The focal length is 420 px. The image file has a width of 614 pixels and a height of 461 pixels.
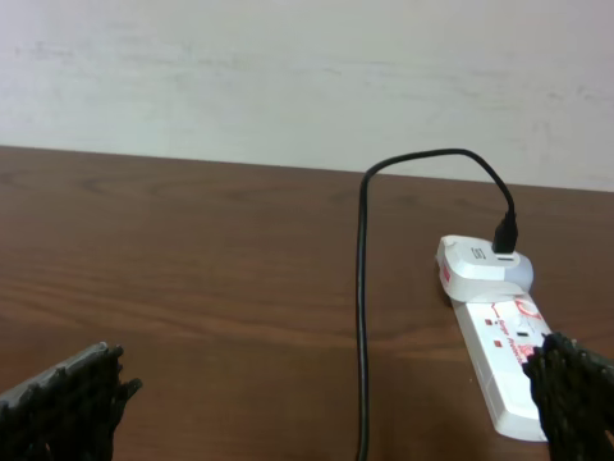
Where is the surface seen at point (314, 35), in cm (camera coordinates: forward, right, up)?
(53.3, 0.9, 25.2)

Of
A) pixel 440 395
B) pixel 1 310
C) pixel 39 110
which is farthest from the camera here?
pixel 39 110

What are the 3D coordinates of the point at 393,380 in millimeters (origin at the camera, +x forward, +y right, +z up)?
(296, 62, -108)

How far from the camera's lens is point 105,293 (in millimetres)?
366

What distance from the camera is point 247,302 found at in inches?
14.21

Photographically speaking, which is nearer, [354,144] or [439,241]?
[439,241]

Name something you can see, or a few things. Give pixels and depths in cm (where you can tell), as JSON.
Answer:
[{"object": "cable", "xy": [362, 307]}, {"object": "strip", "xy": [503, 361], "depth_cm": 28.3}]

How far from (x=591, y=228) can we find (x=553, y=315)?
19.6cm

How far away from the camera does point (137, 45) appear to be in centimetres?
55.1

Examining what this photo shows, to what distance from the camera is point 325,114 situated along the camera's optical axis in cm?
58.7

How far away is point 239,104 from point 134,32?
0.523 feet

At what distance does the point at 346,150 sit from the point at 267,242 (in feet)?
0.780

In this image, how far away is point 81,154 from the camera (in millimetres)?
629

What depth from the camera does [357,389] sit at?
0.949ft

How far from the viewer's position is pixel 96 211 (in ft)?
1.594

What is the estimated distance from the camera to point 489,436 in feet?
0.859

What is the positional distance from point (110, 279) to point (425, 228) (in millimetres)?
331
